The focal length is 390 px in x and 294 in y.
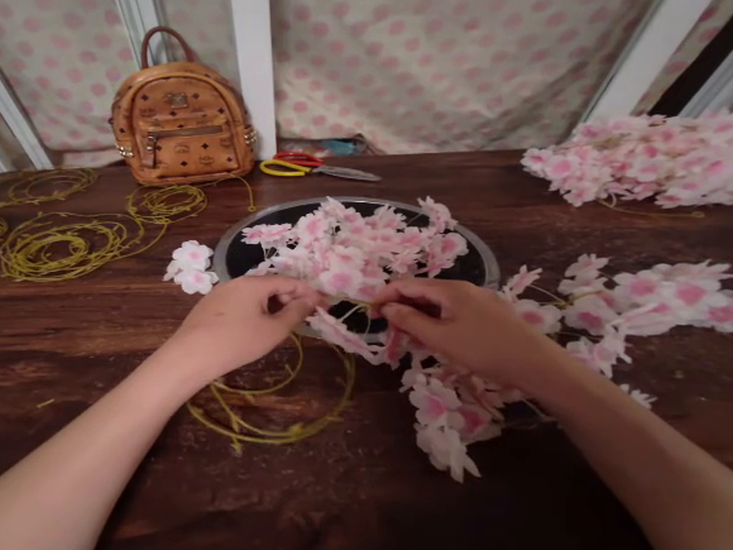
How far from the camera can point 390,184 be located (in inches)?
24.51

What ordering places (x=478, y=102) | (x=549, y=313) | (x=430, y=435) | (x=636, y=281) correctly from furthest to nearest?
(x=478, y=102), (x=636, y=281), (x=549, y=313), (x=430, y=435)

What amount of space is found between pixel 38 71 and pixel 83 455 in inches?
30.12

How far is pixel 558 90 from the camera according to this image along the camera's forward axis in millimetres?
817

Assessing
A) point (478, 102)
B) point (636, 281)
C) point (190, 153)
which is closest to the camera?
point (636, 281)

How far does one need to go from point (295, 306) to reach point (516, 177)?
0.520 metres

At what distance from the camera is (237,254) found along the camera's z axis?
444 mm

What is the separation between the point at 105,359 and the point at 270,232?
0.774ft

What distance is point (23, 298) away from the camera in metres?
0.343

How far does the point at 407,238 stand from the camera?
417 mm

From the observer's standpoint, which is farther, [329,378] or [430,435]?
[329,378]

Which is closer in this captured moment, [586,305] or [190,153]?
[586,305]

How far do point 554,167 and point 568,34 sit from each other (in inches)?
13.99

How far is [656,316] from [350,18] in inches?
26.04

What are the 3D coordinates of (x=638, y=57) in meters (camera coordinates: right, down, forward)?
(0.412, -0.458, 0.731)

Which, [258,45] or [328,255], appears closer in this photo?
[328,255]

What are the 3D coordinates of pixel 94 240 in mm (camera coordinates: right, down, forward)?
(-344, -58, 432)

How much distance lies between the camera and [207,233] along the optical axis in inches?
18.59

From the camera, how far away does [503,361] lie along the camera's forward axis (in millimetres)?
254

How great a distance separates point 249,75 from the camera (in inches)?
21.50

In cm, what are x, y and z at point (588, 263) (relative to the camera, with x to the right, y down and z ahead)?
(20.9, -1.7, 46.2)

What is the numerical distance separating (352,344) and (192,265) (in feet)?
0.641

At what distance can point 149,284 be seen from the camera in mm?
387
